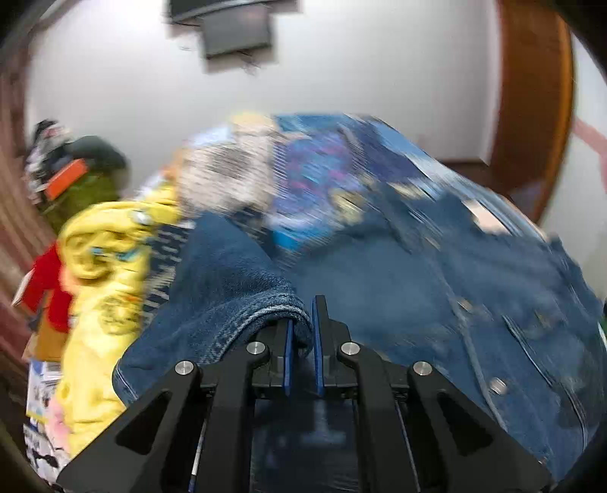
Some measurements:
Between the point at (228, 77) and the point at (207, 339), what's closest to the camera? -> The point at (207, 339)
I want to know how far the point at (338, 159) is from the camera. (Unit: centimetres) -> 49.1cm
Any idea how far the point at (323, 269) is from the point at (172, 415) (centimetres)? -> 23.1cm
